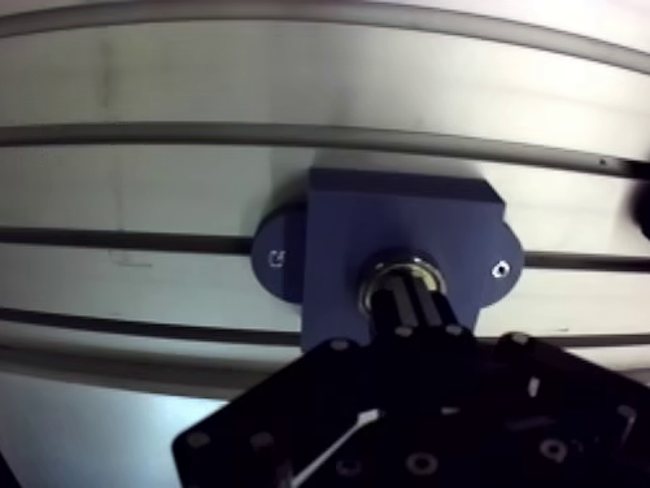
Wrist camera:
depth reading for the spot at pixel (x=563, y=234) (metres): 0.213
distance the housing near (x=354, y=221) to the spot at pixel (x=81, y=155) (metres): 0.119
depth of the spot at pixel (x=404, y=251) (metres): 0.186
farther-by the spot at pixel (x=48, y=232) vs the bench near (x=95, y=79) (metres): 0.038
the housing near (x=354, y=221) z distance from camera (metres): 0.181
